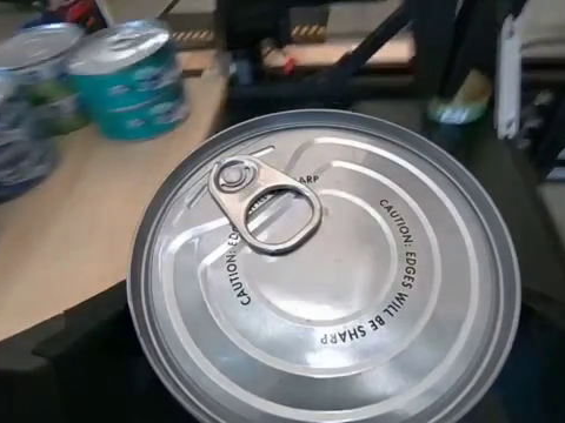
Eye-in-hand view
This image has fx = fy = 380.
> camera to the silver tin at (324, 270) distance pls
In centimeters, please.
8.7 cm
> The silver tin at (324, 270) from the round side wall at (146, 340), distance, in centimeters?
4.1 cm
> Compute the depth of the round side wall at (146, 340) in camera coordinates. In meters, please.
0.079 m
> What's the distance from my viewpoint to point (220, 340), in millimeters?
80 mm
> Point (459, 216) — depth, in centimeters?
8.9 cm
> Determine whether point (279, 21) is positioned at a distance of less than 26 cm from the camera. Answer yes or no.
No
